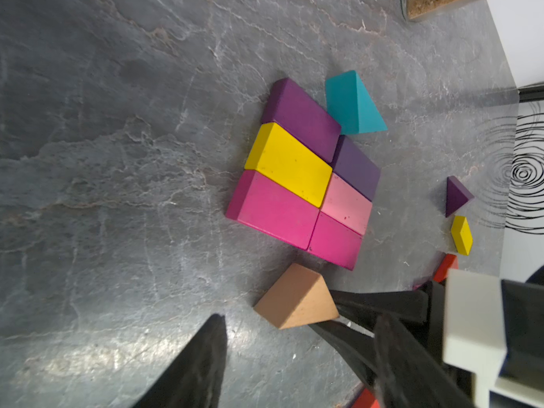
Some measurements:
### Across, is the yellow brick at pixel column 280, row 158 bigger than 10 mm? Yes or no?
Yes.

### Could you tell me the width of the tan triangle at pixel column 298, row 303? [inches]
A grasp on the tan triangle at pixel column 298, row 303 requires a jaw opening of about 1.4 in.

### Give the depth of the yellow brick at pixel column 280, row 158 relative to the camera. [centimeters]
The range from the camera to the yellow brick at pixel column 280, row 158 is 16.0 cm.

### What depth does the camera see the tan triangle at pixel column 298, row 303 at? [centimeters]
From where the picture was taken, the tan triangle at pixel column 298, row 303 is about 15.8 cm away.

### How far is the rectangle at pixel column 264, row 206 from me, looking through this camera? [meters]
The range from the camera to the rectangle at pixel column 264, row 206 is 0.155 m.

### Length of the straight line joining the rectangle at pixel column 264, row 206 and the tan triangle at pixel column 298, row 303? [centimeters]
The distance from the rectangle at pixel column 264, row 206 to the tan triangle at pixel column 298, row 303 is 5.8 cm.

